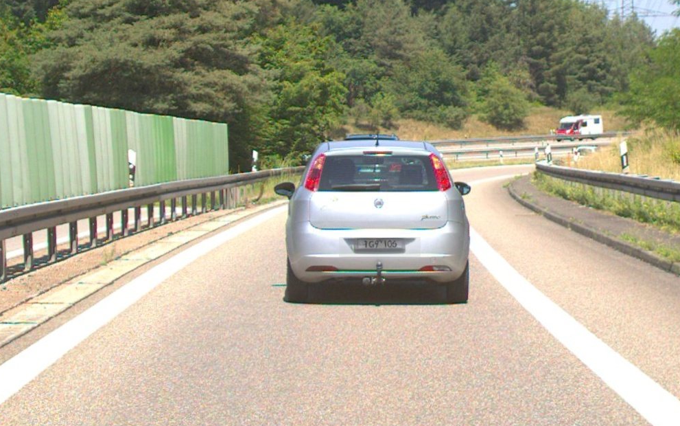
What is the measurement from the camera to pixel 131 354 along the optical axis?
16.1m

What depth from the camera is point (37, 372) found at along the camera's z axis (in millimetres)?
14925

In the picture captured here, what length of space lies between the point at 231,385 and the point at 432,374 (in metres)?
1.50

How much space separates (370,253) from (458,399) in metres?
6.21

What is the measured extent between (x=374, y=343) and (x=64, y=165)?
10916 mm

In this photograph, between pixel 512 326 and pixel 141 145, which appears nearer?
pixel 512 326

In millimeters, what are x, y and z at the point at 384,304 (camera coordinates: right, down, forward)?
(401, 815, 21111)

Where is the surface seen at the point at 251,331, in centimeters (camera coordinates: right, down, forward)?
(-68, 90, 1816)

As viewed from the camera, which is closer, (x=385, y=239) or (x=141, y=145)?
(x=385, y=239)

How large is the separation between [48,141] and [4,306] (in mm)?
5935

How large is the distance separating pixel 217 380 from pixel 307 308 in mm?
6049

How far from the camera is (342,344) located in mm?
17102

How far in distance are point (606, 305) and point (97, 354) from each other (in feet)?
21.7

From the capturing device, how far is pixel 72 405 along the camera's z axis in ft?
42.9

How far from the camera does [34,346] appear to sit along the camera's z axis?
16620mm

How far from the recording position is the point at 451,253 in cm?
1996

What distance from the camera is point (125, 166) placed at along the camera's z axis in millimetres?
33113

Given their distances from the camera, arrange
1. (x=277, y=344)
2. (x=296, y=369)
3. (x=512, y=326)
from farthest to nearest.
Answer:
(x=512, y=326) > (x=277, y=344) > (x=296, y=369)

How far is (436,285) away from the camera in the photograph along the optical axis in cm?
2064

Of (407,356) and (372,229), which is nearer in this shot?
(407,356)

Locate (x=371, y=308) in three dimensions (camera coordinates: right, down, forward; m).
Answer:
(0.27, 0.83, 20.58)

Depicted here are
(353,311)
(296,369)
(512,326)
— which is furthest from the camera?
(353,311)

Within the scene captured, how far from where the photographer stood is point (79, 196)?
2835cm
